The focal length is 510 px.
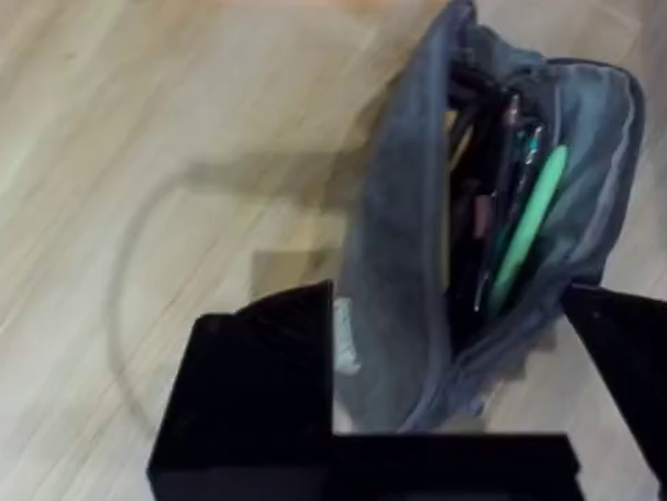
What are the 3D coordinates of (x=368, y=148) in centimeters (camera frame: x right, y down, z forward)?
(2.2, -6.2, 31.0)

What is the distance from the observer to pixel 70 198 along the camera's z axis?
0.998ft

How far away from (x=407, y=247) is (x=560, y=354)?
0.466ft

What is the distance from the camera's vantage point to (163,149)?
0.307 meters

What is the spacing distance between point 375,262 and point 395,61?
0.137 m

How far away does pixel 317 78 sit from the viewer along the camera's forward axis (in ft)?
1.019

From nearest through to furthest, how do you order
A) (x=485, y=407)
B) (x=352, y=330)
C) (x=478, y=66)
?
(x=352, y=330) < (x=478, y=66) < (x=485, y=407)

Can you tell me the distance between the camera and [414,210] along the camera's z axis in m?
0.238

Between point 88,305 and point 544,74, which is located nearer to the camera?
point 544,74

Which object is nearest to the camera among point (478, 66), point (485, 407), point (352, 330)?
point (352, 330)

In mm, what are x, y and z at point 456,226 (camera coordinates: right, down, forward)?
(67, -13, 275)

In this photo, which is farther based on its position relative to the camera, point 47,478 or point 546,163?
point 47,478

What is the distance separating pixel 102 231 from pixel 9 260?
5.7 centimetres

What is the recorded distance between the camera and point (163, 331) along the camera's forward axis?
30.3 cm

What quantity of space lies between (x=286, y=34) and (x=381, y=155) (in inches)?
4.55

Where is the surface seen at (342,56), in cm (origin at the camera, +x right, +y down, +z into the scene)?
(0.6, -11.9, 31.1)

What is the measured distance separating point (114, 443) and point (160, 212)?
14.0cm

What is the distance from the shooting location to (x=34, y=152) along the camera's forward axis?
0.998ft

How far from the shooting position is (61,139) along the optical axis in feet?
1.001

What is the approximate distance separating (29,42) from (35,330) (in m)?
0.173

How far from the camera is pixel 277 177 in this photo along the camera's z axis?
30.8 cm

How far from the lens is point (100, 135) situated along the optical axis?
0.306 metres

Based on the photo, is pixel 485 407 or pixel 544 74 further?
pixel 485 407
